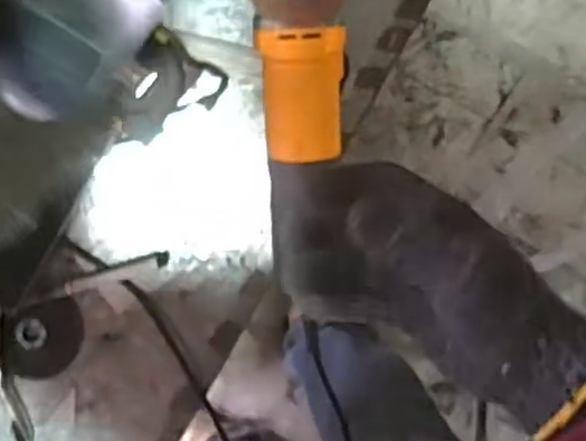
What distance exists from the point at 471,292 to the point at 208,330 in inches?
13.45

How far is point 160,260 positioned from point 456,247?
32.9cm

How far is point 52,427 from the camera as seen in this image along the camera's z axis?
706 mm

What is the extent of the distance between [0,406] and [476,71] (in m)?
0.81

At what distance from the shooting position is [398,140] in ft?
3.86

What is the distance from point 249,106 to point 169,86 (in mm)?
81

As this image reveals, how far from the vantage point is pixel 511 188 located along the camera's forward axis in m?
1.19

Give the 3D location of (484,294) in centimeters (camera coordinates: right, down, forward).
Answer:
(9.0, 3.4, 39.4)

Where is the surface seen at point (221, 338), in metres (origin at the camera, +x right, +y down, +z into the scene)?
(-0.064, 0.101, 0.696)

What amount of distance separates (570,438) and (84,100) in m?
0.29

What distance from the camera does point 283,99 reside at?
0.59 m

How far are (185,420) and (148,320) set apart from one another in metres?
0.09

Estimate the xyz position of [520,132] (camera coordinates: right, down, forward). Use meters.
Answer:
(0.329, -0.132, 1.181)

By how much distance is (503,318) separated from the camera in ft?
1.30

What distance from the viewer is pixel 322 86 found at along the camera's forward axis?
23.28 inches

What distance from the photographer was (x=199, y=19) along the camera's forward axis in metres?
0.62

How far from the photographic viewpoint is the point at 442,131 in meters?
1.18

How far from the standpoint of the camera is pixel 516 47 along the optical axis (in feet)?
3.82
